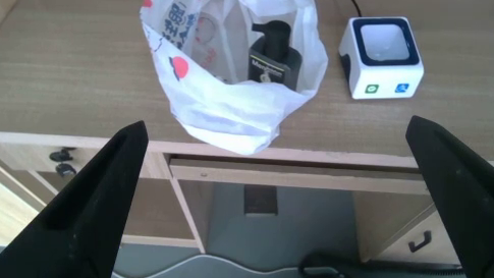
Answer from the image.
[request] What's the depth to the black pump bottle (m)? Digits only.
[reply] 0.407
